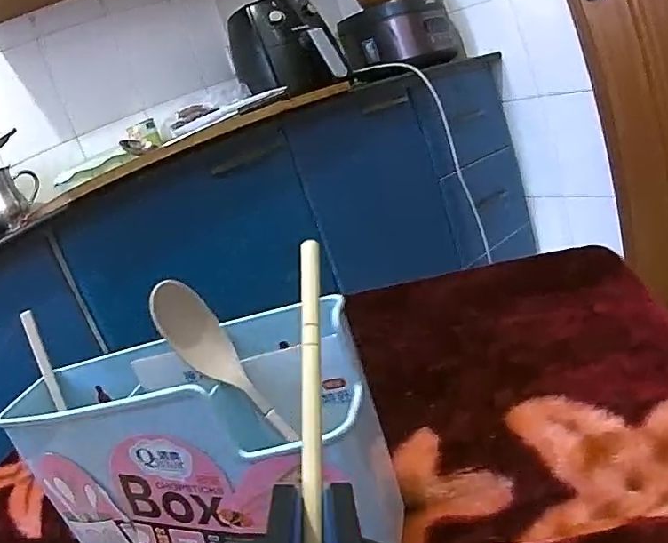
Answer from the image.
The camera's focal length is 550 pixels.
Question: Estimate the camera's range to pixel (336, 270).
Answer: About 109.9 centimeters.

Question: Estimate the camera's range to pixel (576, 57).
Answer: About 125.9 centimeters.

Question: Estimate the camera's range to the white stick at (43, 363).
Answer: About 28.5 centimeters.

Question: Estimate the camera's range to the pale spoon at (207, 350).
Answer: About 25.1 centimeters.

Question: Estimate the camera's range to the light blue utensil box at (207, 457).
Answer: About 20.9 centimeters.

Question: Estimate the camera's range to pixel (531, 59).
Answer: About 135.7 centimeters.

